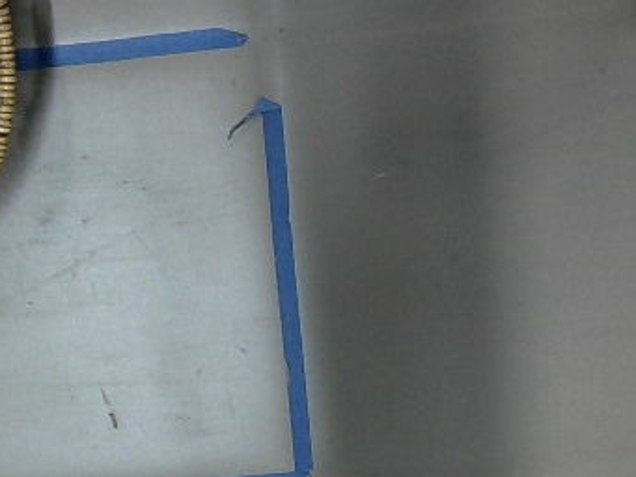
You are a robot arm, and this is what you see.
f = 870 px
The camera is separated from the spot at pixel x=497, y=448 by 486 millimetres.
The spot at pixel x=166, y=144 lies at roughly 437 millimetres from the camera.
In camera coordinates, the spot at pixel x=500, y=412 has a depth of 481 millimetres.
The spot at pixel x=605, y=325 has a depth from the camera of 470 millimetres.
